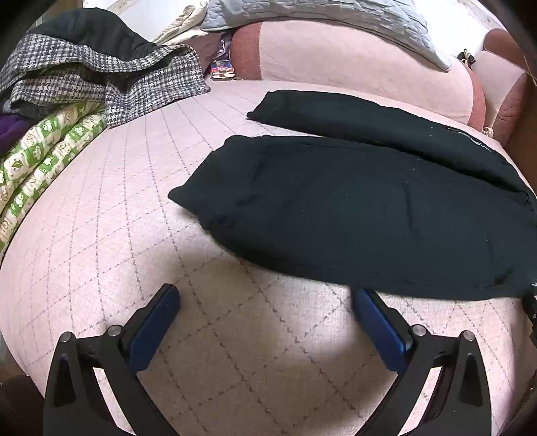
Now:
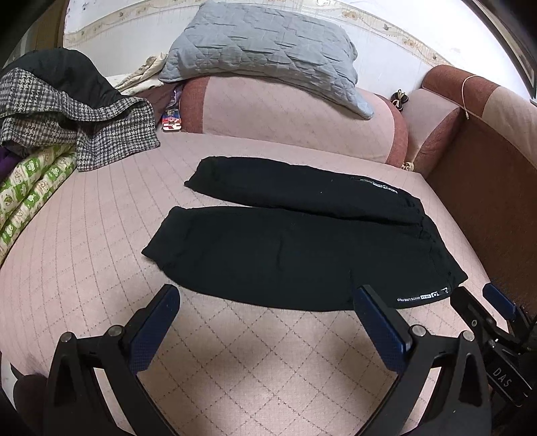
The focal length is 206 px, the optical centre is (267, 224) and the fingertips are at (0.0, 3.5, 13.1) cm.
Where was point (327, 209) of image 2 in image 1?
[444, 156]
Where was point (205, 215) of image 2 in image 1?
[283, 146]
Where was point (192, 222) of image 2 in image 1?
[263, 154]
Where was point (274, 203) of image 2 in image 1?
[380, 139]
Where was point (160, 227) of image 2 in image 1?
[209, 159]
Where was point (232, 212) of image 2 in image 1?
[325, 144]
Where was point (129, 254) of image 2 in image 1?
[154, 208]
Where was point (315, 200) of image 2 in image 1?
[429, 142]
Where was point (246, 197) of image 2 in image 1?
[340, 130]
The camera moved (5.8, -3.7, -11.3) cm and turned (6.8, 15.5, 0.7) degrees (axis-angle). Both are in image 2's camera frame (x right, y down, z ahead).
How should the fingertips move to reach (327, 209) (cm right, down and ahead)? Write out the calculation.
Match in image 1: (444, 156)
Lens distortion: too large to triangulate
Estimated depth ≈ 34.6 cm
Right of the camera ≈ 10.4 cm
Down from the camera ≈ -2.6 cm
From the fingertips = (right, down, depth) - fingertips = (10.4, -2.6, 34.6) - (0.0, 3.5, 13.1) = (10.4, -6.1, 21.5) cm
Between the fingers? no
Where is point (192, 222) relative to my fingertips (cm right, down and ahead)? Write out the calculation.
Match in image 1: (263, 154)
Lens distortion: small
Without the rotation = (263, 154) rotated by (-6.8, -15.5, -0.7) degrees = (206, 178)
Disparity in y = 178 - 222 = -44 px
Pixels from centre = 178 - 224 = -46 px
Depth = (focal length · move down - pixels from centre · move ahead) / disparity = (206 · (-3.7) - (-46) · (-11.3)) / (-44) = (-762.2 - 519.8) / (-44) = -1282 / (-44) = 29.1 cm
Right of the camera ≈ -11.1 cm
Down from the camera ≈ -0.4 cm
From the fingertips = (right, down, depth) - fingertips = (-11.1, -0.4, 29.1) - (0.0, 3.5, 13.1) = (-11.1, -3.9, 16.0) cm
Between the fingers? no
